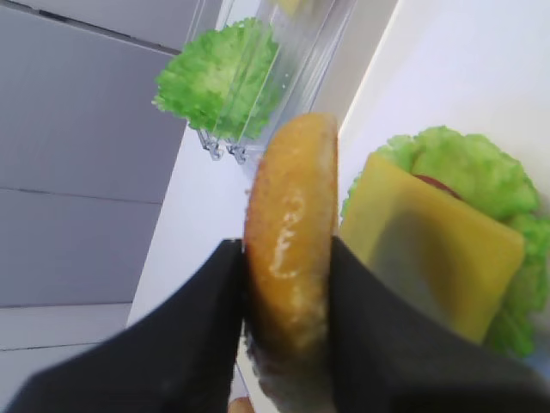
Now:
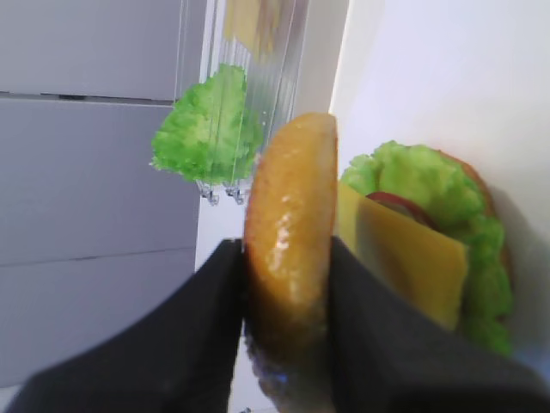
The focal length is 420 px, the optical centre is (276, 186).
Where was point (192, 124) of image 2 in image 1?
[203, 71]
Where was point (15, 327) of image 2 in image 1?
out of view
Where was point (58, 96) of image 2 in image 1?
[38, 12]
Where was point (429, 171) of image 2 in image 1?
[483, 162]
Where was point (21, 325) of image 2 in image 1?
out of view
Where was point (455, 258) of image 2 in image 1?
[514, 249]
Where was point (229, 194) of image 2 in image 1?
[230, 151]
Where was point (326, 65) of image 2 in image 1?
[369, 40]
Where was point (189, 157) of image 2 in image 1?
[198, 103]
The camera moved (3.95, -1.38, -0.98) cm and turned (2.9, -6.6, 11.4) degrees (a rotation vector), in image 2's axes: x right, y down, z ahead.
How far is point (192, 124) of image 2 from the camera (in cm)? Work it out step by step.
Match in image 1: (203, 71)
Lens distortion: small
Without the rotation = (203, 71) rotated by (-2.9, 6.6, -11.4) degrees = (234, 107)
Parallax in x = 234 − 192 = 42 px
Pixels from centre = 234 − 276 = -42 px
Depth = (focal length × move right − pixels from centre × move ahead) ÷ parallax = (420 × 3.95 − (-42) × (-0.98)) ÷ 42 = (1659 − 41.16) ÷ 42 = 1617.84 ÷ 42 = 38.5 cm
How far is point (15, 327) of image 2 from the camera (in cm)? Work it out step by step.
Match in image 1: out of view, so can't triangulate
Depth by eye ≈ 95.0 cm
